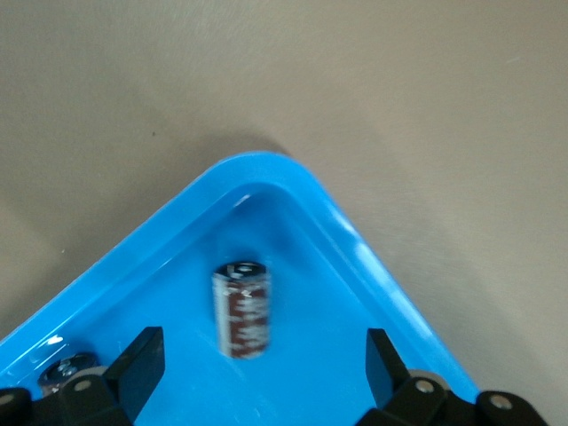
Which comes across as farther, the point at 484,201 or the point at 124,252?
the point at 484,201

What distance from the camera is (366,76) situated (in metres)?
0.179

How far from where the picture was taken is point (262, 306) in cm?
18.7

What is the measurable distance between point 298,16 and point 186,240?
0.132 metres

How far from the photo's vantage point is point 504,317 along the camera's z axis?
0.212m

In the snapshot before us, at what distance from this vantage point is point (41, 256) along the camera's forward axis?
0.201 metres

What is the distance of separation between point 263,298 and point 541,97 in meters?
0.184

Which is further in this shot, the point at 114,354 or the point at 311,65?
the point at 114,354

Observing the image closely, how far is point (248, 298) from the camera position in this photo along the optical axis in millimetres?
181

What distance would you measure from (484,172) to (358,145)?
0.072 m

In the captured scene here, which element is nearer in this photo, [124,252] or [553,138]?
[124,252]

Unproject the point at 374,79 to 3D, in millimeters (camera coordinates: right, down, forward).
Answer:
(46, -72, 179)

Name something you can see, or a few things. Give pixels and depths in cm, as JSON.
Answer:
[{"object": "dark brown electrolytic capacitor", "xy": [242, 309], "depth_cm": 18.1}, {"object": "tray", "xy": [355, 257], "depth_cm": 17.0}]

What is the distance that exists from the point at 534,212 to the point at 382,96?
112 mm

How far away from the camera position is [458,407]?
10.1 cm

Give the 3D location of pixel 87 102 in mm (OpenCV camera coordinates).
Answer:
(-106, -61, 181)

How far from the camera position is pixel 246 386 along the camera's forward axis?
0.221 metres

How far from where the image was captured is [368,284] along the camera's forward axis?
0.572 feet
